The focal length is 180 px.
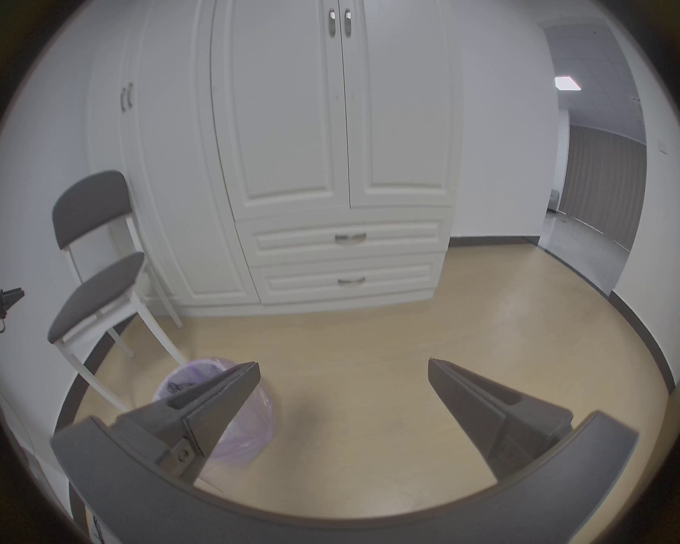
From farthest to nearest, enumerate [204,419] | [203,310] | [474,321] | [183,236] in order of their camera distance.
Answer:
1. [203,310]
2. [474,321]
3. [183,236]
4. [204,419]

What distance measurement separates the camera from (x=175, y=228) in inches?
21.80

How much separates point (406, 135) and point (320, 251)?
1.567 feet

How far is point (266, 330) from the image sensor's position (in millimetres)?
741

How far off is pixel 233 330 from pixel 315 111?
890mm

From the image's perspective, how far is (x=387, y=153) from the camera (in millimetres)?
494

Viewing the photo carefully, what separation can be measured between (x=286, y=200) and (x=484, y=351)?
0.90 metres

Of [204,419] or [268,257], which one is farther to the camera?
[268,257]

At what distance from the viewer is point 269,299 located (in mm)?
760

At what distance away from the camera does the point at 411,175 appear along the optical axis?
0.53 m

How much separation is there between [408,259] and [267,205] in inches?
21.56

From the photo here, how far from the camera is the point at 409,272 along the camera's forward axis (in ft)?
2.39

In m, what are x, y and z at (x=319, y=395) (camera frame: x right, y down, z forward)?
(-0.063, 0.382, 0.505)

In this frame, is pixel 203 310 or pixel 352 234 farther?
pixel 203 310

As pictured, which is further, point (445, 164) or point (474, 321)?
point (474, 321)

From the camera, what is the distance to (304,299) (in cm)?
77.1

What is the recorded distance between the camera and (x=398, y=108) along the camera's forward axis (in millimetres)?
418

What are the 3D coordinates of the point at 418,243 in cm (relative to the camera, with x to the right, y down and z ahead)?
(30.0, -10.9, 66.2)

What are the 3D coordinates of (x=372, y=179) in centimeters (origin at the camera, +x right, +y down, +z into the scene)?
(10.4, -29.3, 53.5)

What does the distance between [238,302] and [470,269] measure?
4.420ft

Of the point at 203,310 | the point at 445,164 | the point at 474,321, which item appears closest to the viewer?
the point at 445,164

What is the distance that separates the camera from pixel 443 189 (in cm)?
55.8

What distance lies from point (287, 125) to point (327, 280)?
55.4 centimetres
